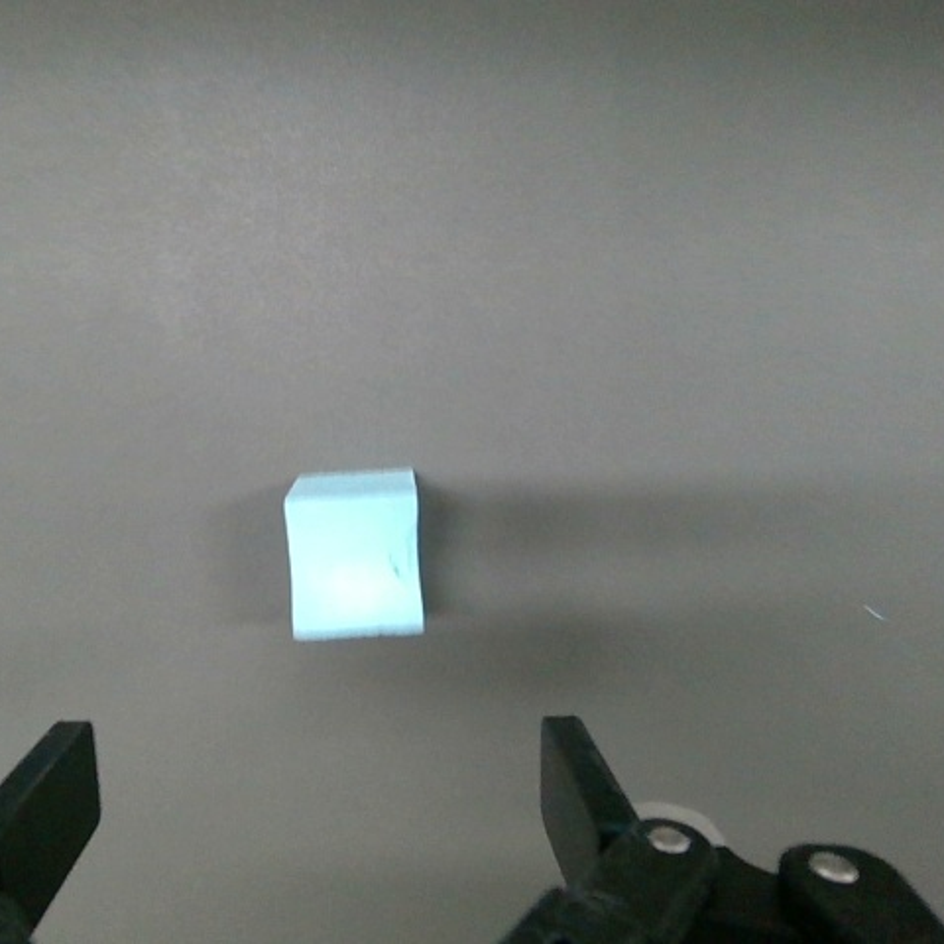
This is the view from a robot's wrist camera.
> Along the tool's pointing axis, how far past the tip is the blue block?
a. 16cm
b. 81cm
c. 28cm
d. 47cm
a.
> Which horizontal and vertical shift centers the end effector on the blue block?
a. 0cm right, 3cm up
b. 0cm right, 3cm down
a.
